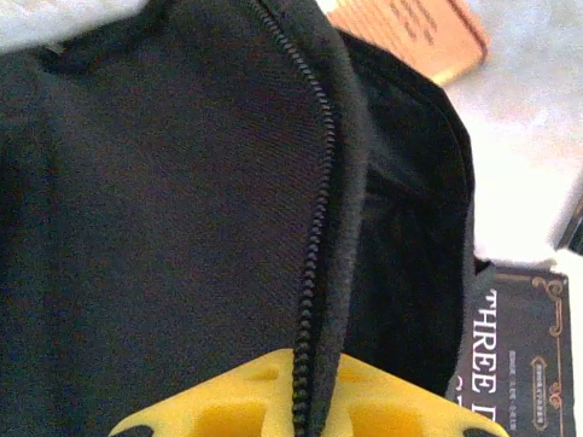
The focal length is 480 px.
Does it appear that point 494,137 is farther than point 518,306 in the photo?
Yes

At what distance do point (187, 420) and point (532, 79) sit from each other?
0.337 m

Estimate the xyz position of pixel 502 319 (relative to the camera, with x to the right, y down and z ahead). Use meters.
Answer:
(0.127, 0.061, 0.283)

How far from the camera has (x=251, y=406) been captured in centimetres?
7.3

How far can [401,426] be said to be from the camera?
0.072 m

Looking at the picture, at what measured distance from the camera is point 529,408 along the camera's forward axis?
0.881ft

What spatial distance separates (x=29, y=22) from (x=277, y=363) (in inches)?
16.07

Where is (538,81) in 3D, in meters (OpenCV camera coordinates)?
(0.172, -0.095, 0.321)

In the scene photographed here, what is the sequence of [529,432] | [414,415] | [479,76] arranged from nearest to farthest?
[414,415] → [529,432] → [479,76]

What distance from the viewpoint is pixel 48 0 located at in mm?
384

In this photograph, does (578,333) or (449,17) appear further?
(449,17)

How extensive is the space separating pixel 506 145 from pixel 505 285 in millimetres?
95

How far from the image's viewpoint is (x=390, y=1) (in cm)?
32.1

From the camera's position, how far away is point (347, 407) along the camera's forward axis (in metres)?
0.071

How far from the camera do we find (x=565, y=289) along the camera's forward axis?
0.931 feet

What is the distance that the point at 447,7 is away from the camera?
0.316 metres

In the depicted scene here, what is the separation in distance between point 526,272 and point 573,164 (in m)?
0.082

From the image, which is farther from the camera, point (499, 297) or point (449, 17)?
point (449, 17)

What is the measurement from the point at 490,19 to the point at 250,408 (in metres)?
0.348

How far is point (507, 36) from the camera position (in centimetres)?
33.0

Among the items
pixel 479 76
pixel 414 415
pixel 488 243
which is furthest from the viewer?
pixel 479 76

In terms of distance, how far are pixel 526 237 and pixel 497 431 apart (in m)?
0.267

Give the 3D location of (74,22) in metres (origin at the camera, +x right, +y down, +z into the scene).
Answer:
(-0.174, -0.157, 0.376)
